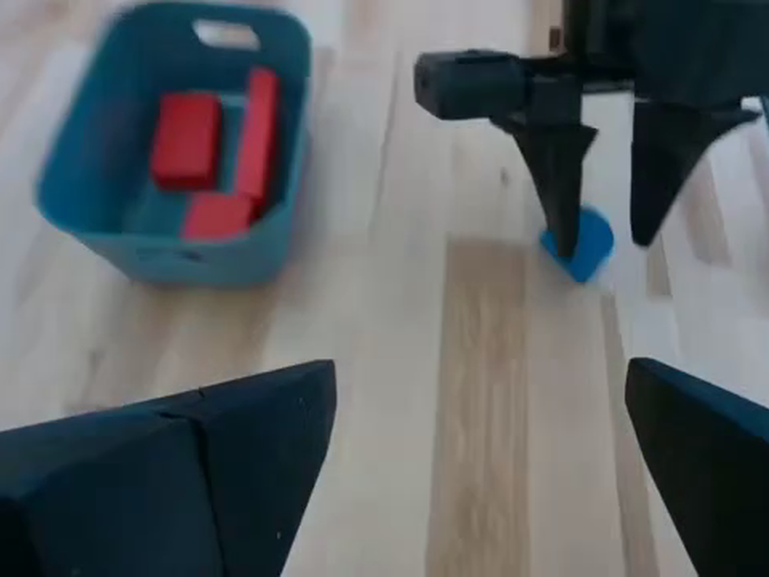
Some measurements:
Query: After rotating the picture a whole turn, is the blue block at (595, 246) on the right or left of the red bar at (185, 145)?
[A] right
[B] left
Result: A
Query: If I'm facing the camera, should I look to my right or left of the red bar to find the blue block at (595, 246)?
[A] left
[B] right
Result: A
Query: Splitting the image down the middle and listing items per half, on which half's list, left or right, does the small teal tray at (103, 202) not appear?
[A] left
[B] right
Result: B
Query: Suppose the wrist-camera picture is spun 180 degrees. Of the red bar or the blue block at (595, 246), which ends up closer to the image's top?
[A] the blue block
[B] the red bar
Result: A
